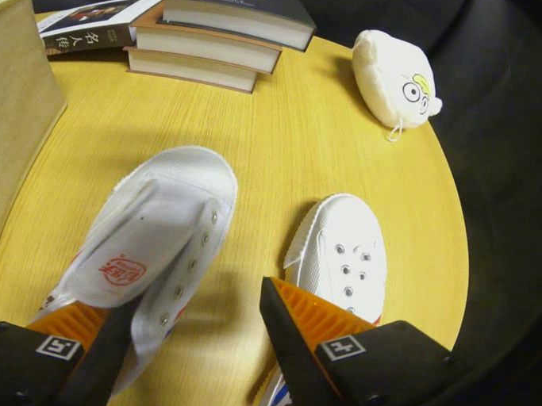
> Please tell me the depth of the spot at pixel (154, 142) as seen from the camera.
0.230 m.
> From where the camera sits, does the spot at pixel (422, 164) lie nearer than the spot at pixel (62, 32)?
No.
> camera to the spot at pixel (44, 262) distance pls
0.142 m.
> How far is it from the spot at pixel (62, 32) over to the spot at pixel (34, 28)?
0.131 m.
